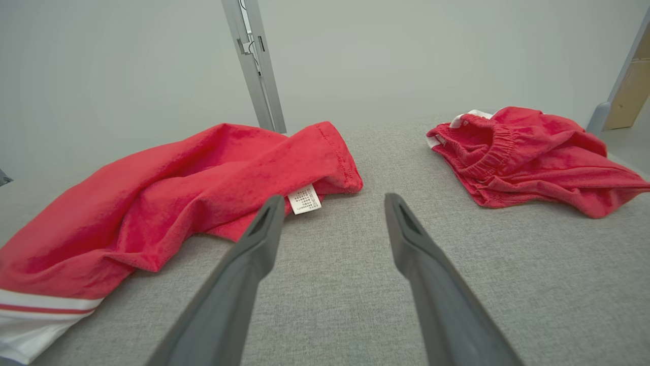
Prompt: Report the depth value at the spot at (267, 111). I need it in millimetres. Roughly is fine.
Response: 718 millimetres.

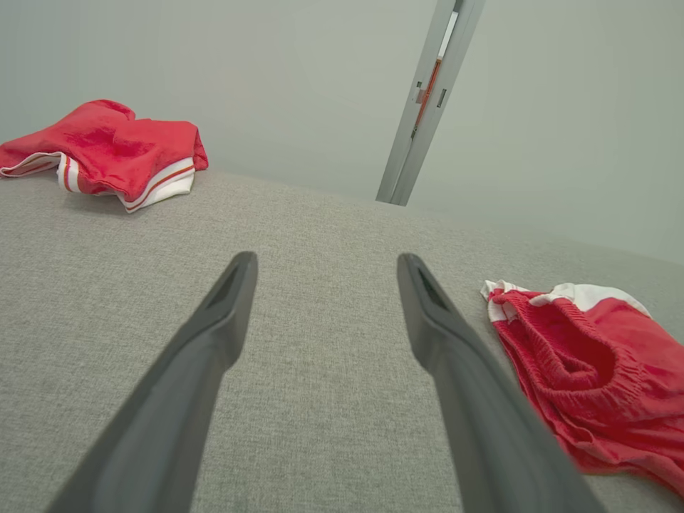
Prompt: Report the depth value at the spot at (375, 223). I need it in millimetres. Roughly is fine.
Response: 412 millimetres.

